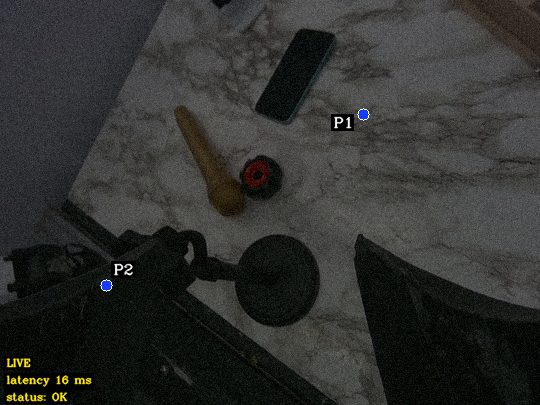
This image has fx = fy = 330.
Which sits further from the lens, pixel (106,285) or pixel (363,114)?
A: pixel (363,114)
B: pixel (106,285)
A: pixel (363,114)
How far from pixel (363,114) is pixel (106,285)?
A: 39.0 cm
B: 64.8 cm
A: 39.0 cm
